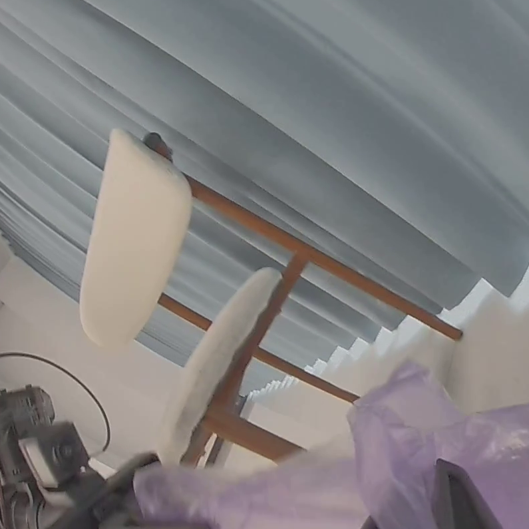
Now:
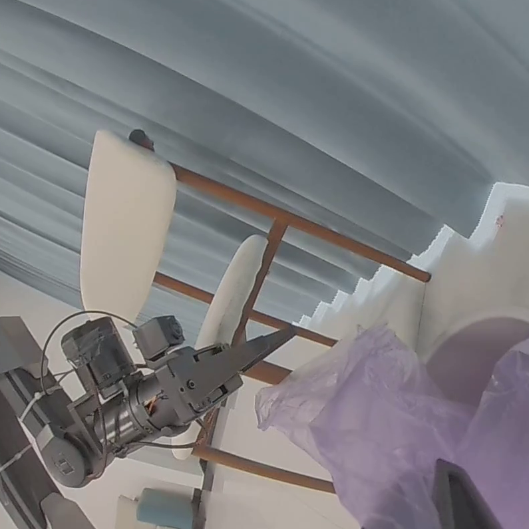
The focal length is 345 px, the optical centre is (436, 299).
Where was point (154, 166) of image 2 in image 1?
[168, 177]
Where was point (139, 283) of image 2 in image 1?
[142, 300]
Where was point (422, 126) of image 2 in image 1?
[468, 164]
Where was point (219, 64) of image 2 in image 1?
[250, 71]
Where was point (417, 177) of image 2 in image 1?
[458, 222]
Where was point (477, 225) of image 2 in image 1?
[520, 284]
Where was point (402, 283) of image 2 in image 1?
[430, 338]
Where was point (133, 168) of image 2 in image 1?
[147, 175]
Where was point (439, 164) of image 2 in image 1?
[484, 209]
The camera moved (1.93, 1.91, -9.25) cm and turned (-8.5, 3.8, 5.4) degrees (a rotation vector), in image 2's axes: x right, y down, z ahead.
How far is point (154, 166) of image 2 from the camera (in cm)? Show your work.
Same point in image 1: (168, 177)
Lens distortion: too large to triangulate
Estimated depth ~ 45.3 cm
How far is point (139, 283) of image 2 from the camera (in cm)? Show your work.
Same point in image 1: (142, 300)
Lens distortion: too large to triangulate
Estimated depth ~ 61.7 cm
